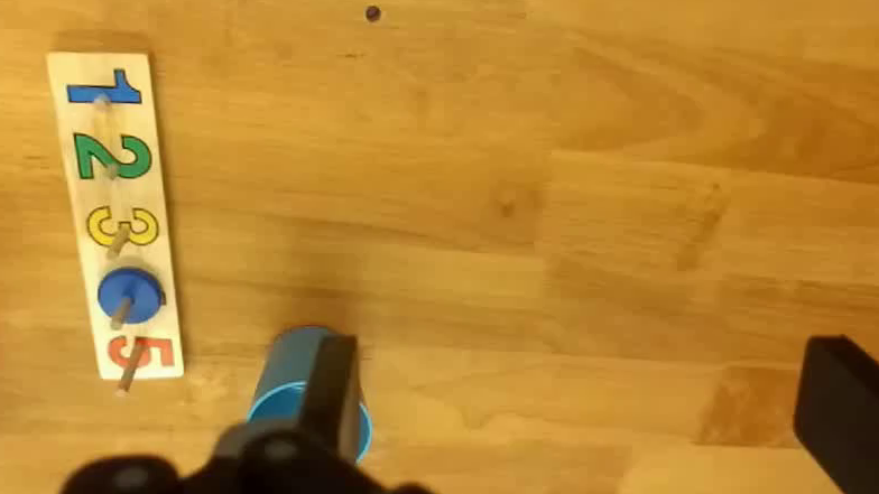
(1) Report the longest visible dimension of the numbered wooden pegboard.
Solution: about 21.4 centimetres
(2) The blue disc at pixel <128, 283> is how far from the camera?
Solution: about 51.2 centimetres
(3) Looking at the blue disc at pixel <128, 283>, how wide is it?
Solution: about 4.0 centimetres
